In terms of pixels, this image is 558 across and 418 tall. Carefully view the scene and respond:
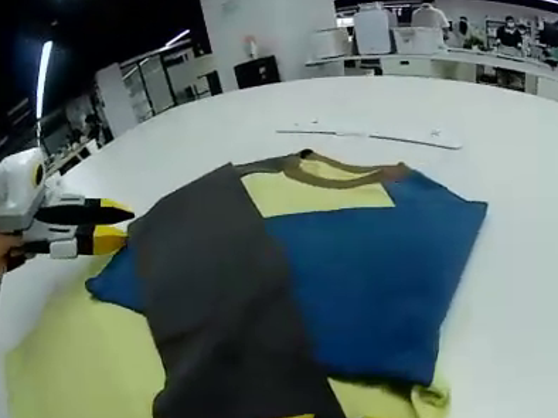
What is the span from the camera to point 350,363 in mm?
119

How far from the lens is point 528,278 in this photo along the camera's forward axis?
0.132 m

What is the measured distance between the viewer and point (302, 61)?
2.689 metres

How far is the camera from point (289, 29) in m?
2.517

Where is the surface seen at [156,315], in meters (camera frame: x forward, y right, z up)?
(0.189, -0.088, -0.069)

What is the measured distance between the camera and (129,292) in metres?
0.222

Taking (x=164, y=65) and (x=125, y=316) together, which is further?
(x=164, y=65)

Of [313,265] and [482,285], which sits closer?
[482,285]

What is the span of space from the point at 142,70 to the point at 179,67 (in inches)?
31.67

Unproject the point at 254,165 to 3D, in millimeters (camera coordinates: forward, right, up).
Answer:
(373, -32, 55)

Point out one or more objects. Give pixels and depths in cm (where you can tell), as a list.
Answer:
- shirt (344,271): 17.3 cm
- template (75,397)

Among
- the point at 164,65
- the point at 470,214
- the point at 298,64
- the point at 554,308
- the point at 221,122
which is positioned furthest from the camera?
the point at 164,65

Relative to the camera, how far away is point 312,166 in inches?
12.55

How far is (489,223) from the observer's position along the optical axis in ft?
0.603

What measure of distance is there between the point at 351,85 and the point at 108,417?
2.862 feet

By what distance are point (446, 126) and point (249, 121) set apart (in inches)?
15.98

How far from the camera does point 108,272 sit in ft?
0.858
